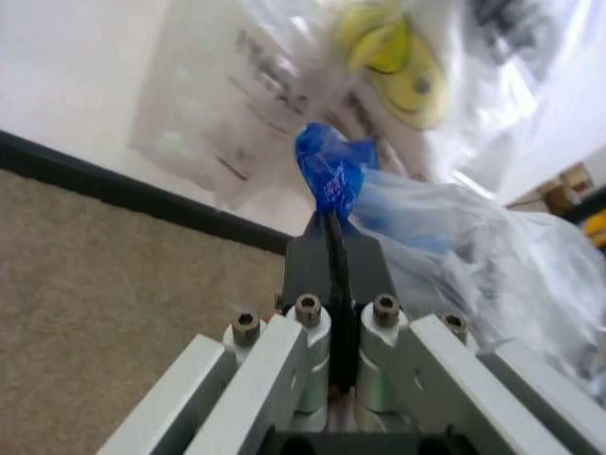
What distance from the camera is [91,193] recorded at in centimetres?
41.8

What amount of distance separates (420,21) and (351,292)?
0.26 meters

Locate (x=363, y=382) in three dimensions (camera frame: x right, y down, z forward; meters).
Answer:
(0.019, 0.036, 0.098)

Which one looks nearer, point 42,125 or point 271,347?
point 271,347

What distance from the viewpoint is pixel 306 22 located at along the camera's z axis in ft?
0.76

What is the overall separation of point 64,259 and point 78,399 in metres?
0.13

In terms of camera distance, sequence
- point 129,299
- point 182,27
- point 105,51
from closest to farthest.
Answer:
point 182,27 → point 105,51 → point 129,299

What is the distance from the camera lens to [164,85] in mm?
246

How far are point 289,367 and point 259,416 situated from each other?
0.048 feet

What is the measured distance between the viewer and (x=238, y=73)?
24.5cm

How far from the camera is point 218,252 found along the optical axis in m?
0.53

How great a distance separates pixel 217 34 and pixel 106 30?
13.1 centimetres

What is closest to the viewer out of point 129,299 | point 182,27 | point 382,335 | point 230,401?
point 230,401

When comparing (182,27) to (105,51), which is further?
(105,51)

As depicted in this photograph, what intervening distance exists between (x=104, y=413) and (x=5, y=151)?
25.7cm

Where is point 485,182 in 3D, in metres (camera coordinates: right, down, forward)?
(0.206, -0.042, 0.349)

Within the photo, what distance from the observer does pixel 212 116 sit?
264mm

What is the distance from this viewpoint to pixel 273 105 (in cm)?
25.8

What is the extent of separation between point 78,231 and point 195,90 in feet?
0.90

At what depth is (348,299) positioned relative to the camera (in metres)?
0.10

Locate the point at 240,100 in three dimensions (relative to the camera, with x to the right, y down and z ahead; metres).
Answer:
(-0.053, -0.083, 0.257)

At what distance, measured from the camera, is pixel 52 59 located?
29.0 cm

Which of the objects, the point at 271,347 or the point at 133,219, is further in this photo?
the point at 133,219
